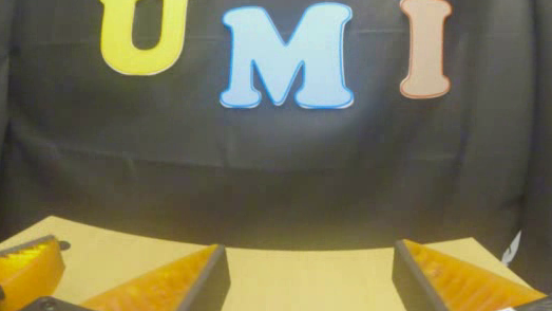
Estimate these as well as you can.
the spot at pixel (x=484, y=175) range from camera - 89.8cm
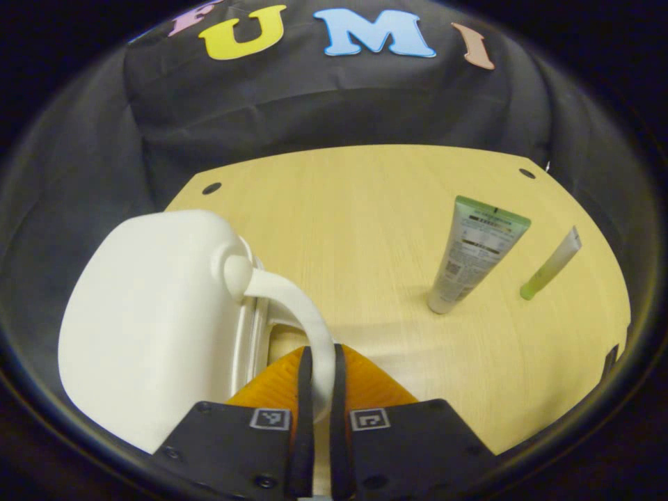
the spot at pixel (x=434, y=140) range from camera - 73.2cm
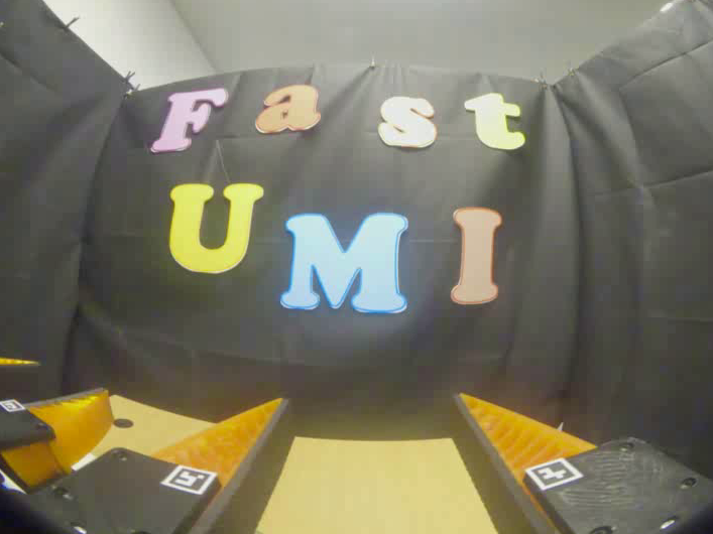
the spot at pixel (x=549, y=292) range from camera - 96.0cm
